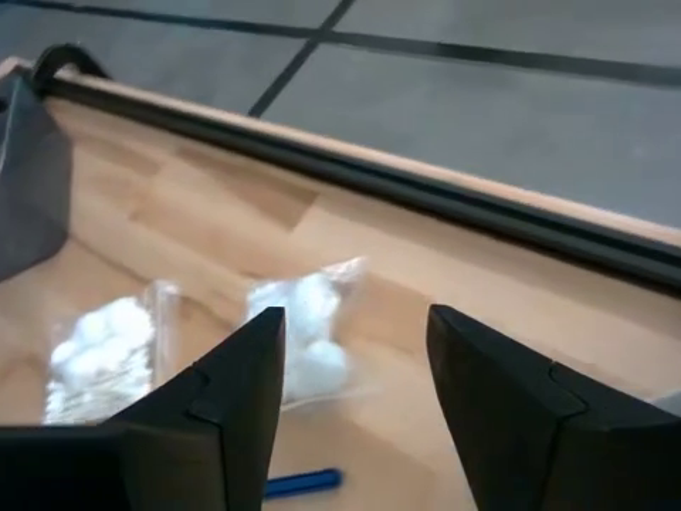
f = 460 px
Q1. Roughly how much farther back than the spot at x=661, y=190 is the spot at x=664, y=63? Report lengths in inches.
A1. Approximately 7.6 in.

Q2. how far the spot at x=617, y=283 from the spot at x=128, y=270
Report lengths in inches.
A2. Approximately 13.8 in.

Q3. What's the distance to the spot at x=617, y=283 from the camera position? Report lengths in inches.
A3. Approximately 10.2 in.

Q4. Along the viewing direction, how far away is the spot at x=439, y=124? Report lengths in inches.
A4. Approximately 58.8 in.

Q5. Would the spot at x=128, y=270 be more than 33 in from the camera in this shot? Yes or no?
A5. No.

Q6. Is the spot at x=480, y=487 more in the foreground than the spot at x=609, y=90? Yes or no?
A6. Yes.

